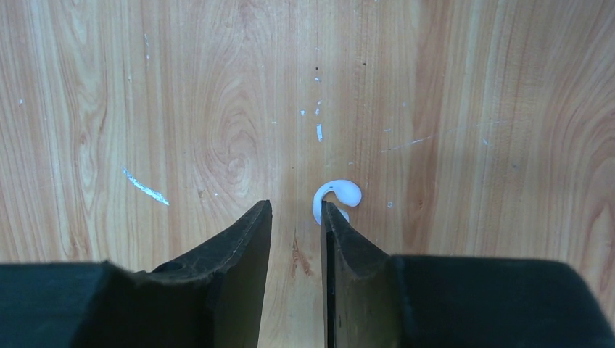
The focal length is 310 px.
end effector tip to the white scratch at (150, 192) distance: 9 centimetres
